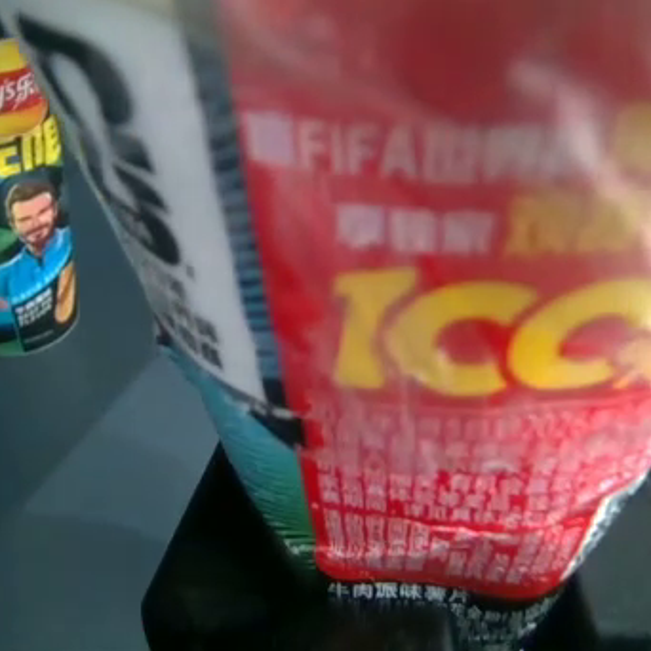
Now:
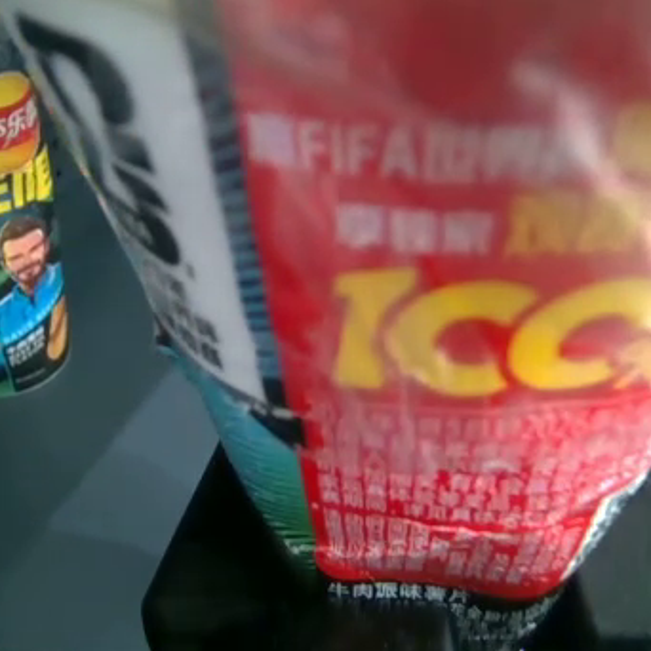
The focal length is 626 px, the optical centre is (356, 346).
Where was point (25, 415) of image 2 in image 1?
[32, 375]
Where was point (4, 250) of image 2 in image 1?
[13, 211]
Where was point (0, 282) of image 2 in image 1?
[10, 243]
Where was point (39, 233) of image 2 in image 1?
[47, 196]
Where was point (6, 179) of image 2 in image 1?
[15, 142]
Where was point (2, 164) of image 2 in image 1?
[12, 127]
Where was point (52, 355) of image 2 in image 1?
[60, 317]
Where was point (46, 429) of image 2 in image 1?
[52, 388]
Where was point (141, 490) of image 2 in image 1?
[140, 450]
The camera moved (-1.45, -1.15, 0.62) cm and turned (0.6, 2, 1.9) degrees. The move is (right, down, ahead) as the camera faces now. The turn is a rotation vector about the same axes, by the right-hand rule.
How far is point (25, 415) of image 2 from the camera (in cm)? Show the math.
Same point in image 1: (32, 375)
Lens distortion: small
Without the rotation = (32, 375) rotated by (-0.6, -2, -1.9) degrees = (5, 393)
Shift in y = 393 - 415 = -22 px
Pixels from centre = 393 - 346 = 47 px
Depth = (focal length · move down - pixels from centre · move ahead) / shift = (626 · (-1.15) - 47 · 0.62) / (-22) = (-719.9 - 29.14) / (-22) = -749.04 / (-22) = 34.0 cm
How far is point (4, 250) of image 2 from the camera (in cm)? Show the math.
Same point in image 1: (13, 211)
Lens distortion: small
Without the rotation = (13, 211) rotated by (-0.6, -2, -1.9) degrees = (-19, 227)
Shift in x = -19 - 4 = -23 px
Pixels from centre = -19 - 356 = -375 px
Depth = (focal length · move right - pixels from centre · move ahead) / shift = (626 · (-1.45) - (-375) · 0.62) / (-23) = (-907.7 - (-232.5)) / (-23) = -675.2 / (-23) = 29.4 cm
